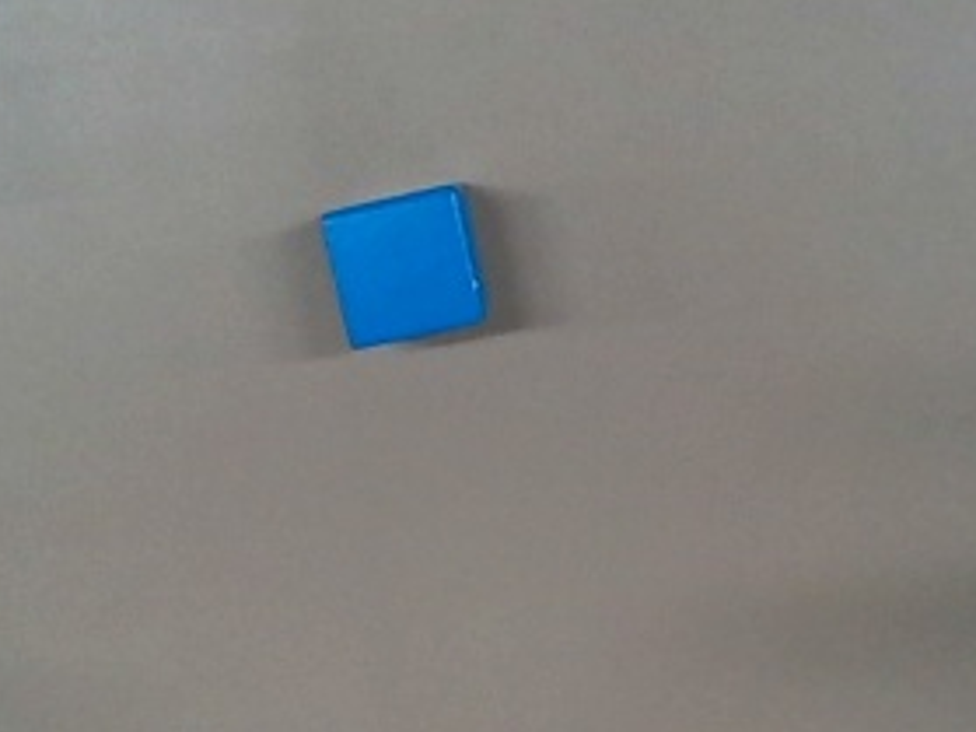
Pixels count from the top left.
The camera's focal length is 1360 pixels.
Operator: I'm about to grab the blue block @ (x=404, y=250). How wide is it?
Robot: approximately 5.1 centimetres
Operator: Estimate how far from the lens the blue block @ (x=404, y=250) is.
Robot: approximately 48.1 centimetres
